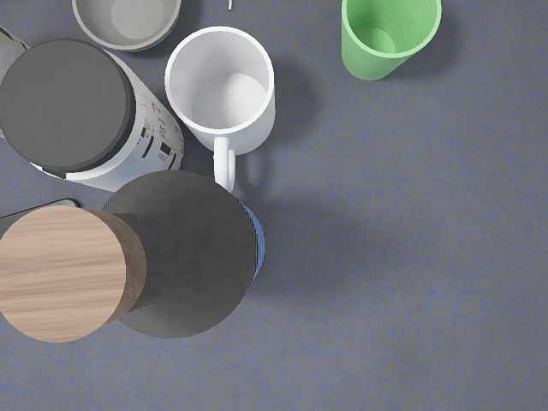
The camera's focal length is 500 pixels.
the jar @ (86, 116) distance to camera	0.271 m.
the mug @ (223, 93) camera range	0.413 m.
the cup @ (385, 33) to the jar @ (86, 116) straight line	0.261 m.
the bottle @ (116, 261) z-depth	0.110 m.
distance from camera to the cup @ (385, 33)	0.415 m.
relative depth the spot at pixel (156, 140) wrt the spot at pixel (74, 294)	0.214 m.
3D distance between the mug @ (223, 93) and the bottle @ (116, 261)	0.321 m.
